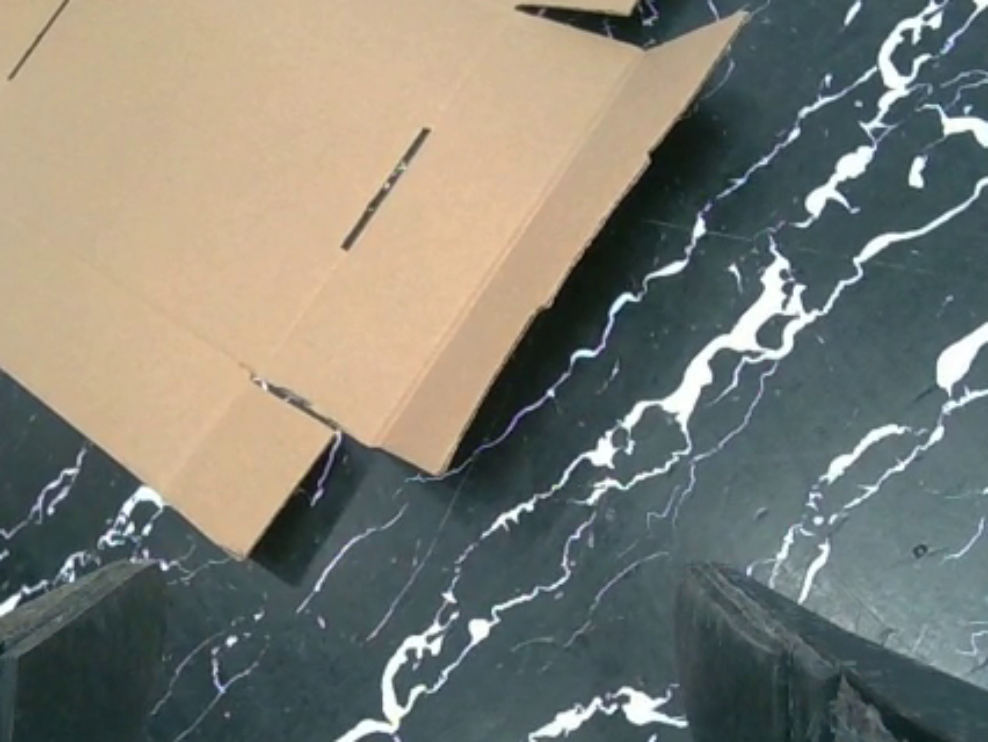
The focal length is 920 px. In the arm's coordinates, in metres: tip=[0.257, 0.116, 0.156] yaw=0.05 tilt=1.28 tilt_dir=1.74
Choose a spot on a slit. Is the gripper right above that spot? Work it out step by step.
Slit: pixel (425, 133)
Where the gripper would land: (595, 698)
Offset right in the image ≈ -0.054 m
Offset up in the image ≈ 0.224 m
Image right, in the arm's axes = (cos(yaw), sin(yaw)) = (cos(0.05), sin(0.05)) = (0.999, 0.050)
Image up, in the arm's axes = (-sin(yaw), cos(yaw)) = (-0.050, 0.999)
Move = offset right × image right + offset up × image up = -0.054 × (0.999, 0.050) + 0.224 × (-0.050, 0.999) = (-0.065, 0.221) m
Target = tip + move = (0.257, 0.116) + (-0.065, 0.221) = (0.192, 0.337) m
Length of the move = √((-0.065)² + 0.221²) = 0.230 m
Lined up (within 0.02 m)? 0.230 ≥ 0.02, so no
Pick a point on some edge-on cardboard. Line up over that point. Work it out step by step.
Edge-on cardboard: pixel (244, 179)
Where the gripper would land: (595, 698)
Offset right in the image ≈ -0.137 m
Offset up in the image ≈ 0.225 m
Image right, in the arm's axes = (cos(yaw), sin(yaw)) = (cos(0.05), sin(0.05)) = (0.999, 0.050)
Image up, in the arm's axes = (-sin(yaw), cos(yaw)) = (-0.050, 0.999)
Move = offset right × image right + offset up × image up = -0.137 × (0.999, 0.050) + 0.225 × (-0.050, 0.999) = (-0.148, 0.218) m
Target = tip + move = (0.257, 0.116) + (-0.148, 0.218) = (0.109, 0.334) m
Length of the move = √((-0.148)² + 0.218²) = 0.263 m
Lined up before moving (within 0.02 m)? 0.263 ≥ 0.02, so no
